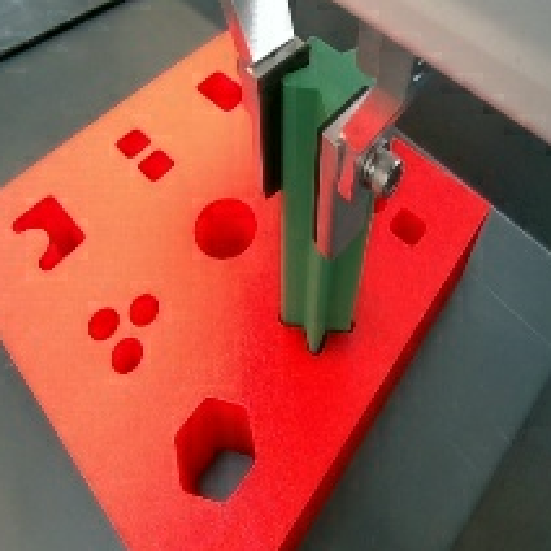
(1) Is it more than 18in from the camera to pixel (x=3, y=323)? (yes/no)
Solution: No.
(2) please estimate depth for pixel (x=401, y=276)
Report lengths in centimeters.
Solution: 21.7cm.
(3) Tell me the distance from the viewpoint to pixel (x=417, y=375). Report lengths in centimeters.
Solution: 24.4cm.
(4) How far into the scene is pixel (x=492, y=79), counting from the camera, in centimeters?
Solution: 6.6cm.
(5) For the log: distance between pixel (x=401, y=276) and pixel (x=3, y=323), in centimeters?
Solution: 20.6cm.
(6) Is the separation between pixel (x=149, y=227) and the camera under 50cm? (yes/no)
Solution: Yes.
